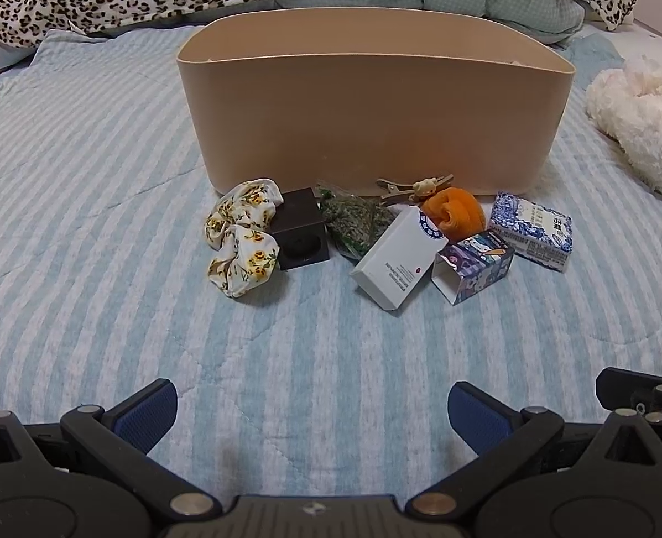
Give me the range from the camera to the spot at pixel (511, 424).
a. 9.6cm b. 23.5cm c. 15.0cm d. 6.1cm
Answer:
a
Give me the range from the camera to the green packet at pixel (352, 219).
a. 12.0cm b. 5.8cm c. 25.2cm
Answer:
c
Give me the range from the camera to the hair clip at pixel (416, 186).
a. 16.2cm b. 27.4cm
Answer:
b
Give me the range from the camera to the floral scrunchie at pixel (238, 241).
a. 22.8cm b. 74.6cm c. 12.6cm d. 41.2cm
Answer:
a
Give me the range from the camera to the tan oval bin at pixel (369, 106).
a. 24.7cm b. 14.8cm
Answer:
a
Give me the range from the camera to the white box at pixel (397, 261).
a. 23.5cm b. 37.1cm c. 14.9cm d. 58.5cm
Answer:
a
